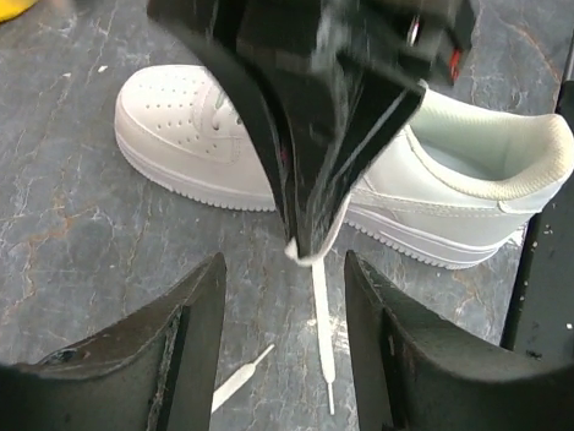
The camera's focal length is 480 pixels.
The estimated depth of the point at <224, 174> from the camera is 302 mm.
Along the camera's viewing axis, the point at <302, 39> is 99 mm out.
The picture puts the point at <318, 89> at a depth of 115 mm.
The point at <171, 108> is at a depth of 300 mm.
Between the point at <224, 174> and the point at <302, 39>, the distance is 208 mm.
